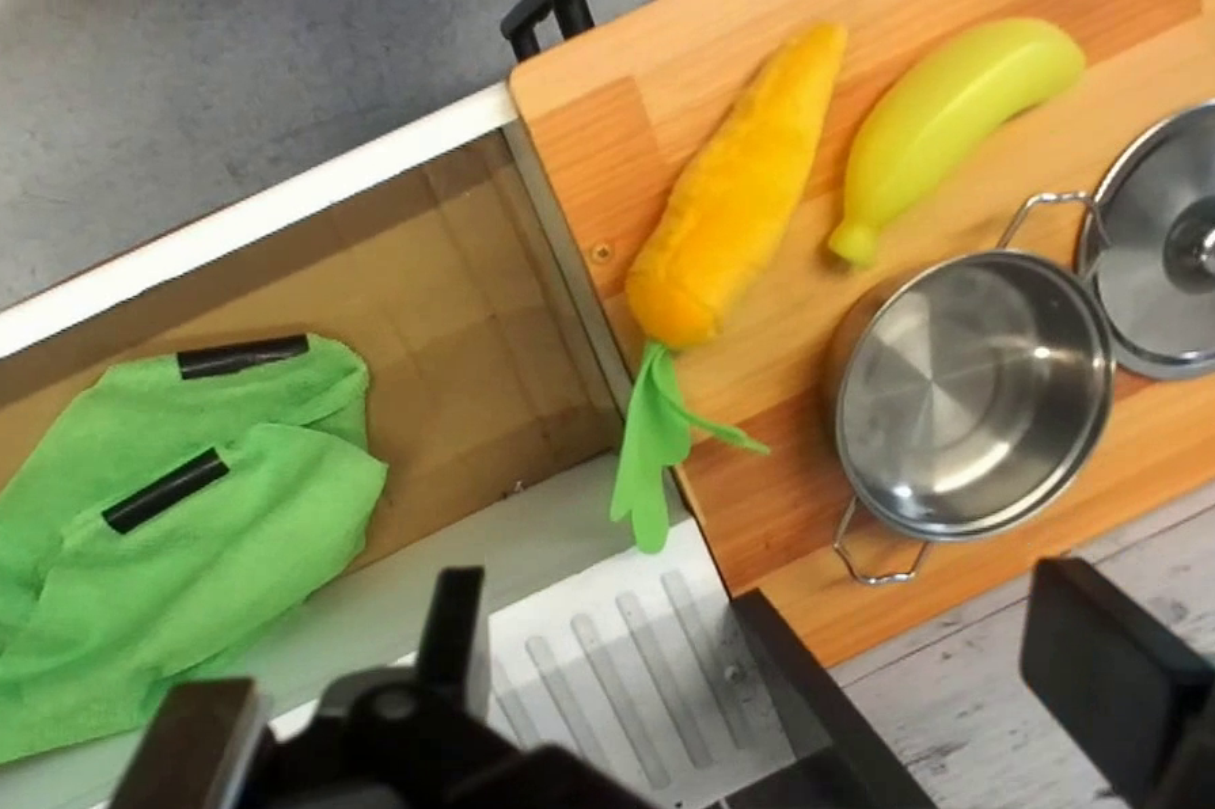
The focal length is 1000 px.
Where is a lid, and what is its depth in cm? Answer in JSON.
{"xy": [1211, 245], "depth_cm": 35.6}
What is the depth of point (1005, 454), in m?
0.353
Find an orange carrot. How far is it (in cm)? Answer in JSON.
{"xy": [736, 192], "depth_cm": 29.9}
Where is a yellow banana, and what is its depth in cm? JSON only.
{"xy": [946, 129], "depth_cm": 30.9}
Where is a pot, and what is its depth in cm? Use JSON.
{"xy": [974, 395], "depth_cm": 35.3}
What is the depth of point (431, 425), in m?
0.425
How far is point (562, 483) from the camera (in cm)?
43.4
